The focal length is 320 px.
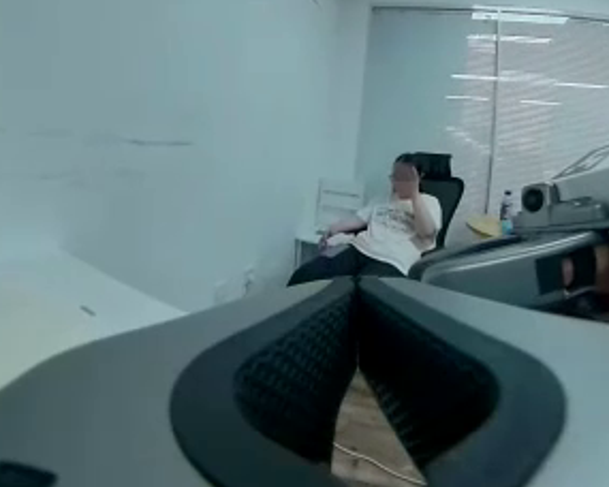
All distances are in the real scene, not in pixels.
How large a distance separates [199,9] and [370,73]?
66.38 inches

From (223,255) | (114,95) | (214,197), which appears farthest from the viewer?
(223,255)

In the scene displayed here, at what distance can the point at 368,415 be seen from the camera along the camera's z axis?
4.601 ft

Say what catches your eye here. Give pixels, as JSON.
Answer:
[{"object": "folder", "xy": [16, 336]}]

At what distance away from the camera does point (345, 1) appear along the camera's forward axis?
215.7 centimetres

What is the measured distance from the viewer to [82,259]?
90.8 cm

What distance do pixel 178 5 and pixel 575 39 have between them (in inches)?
109.30

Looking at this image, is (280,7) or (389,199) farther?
(389,199)

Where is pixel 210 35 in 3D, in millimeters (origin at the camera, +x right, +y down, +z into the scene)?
(-404, -788, 1078)

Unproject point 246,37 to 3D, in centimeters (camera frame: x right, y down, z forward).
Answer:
(-29.9, -92.7, 128.1)

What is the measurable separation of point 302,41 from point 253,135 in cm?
78.8

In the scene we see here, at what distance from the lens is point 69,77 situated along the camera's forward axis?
684 mm

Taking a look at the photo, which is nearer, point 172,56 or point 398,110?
point 172,56

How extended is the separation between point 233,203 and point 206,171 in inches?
10.81

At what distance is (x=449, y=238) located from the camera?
7.866ft

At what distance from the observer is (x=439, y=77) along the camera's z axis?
2.11m

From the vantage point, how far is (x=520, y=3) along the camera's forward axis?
1.67 meters

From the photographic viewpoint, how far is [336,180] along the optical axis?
257.1 centimetres
